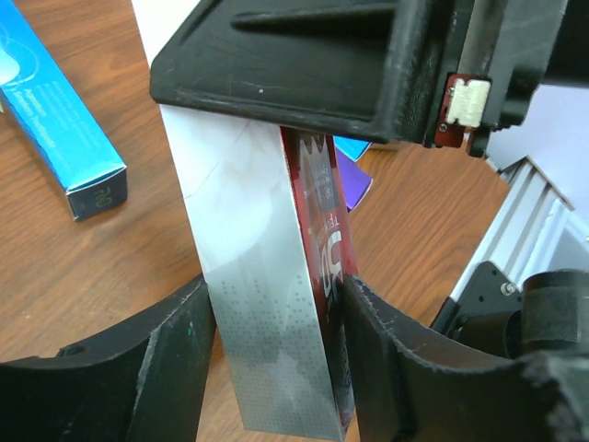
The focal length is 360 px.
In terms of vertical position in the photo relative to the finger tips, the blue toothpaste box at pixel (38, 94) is further up.
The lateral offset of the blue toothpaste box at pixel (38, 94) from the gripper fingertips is 15.9 cm to the left.
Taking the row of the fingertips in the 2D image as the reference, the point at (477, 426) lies below it.
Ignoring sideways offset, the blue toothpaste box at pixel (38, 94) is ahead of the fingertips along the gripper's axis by 13.4 cm.
